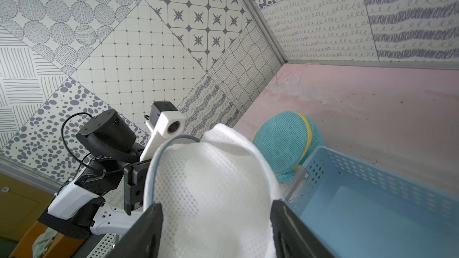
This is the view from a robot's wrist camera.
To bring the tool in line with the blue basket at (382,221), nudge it right.
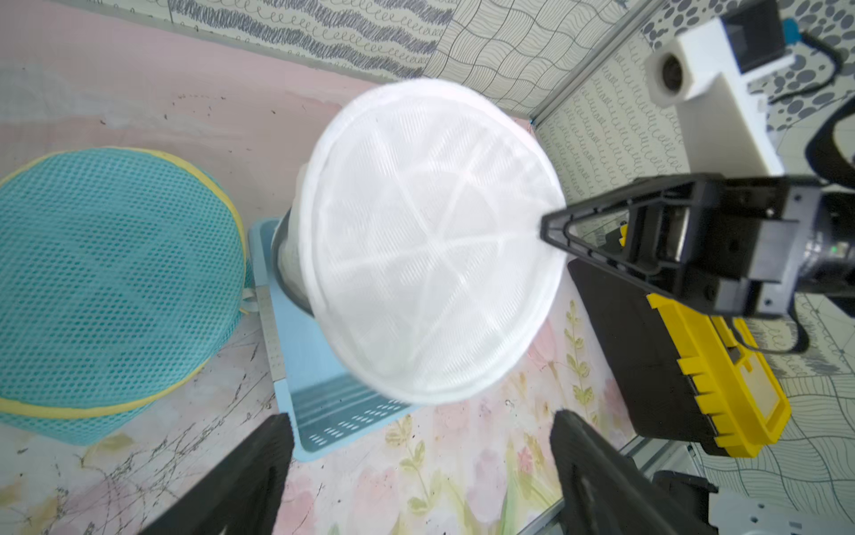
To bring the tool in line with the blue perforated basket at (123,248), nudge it left.
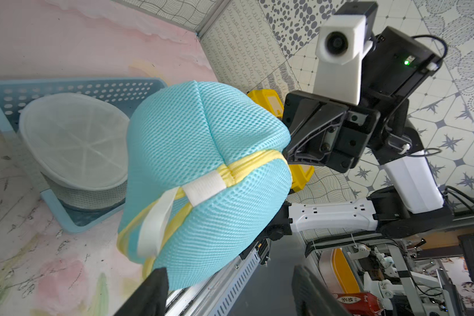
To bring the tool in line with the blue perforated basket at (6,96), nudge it left.
